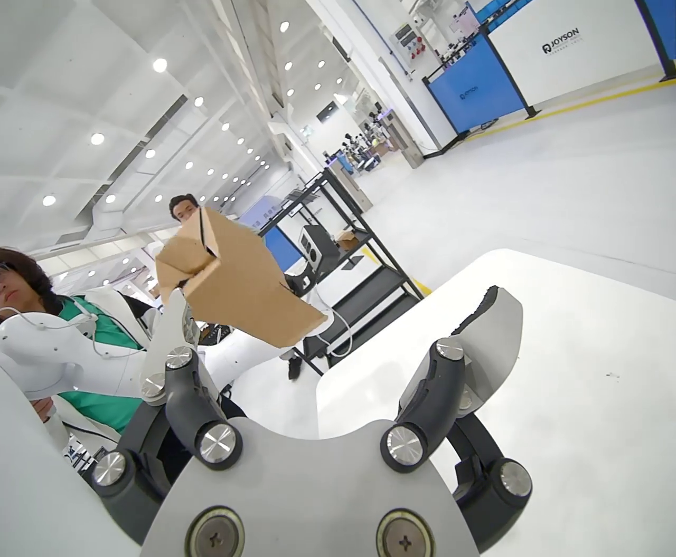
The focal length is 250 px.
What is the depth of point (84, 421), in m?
0.667
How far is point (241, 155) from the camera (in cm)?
583.7
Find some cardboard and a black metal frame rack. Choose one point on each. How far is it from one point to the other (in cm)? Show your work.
Cardboard: at (235, 285), depth ≈ 23.7 cm
Black metal frame rack: at (388, 279), depth ≈ 149.0 cm
Difference in the image plane ≈ 50.3 cm
Depth difference = 149.0 − 23.7 = 125.3 cm
Distance = √(difference in the image plane² + depth difference²) = √(50.3² + 125.3²) = 135.0 cm
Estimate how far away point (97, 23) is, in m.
2.133
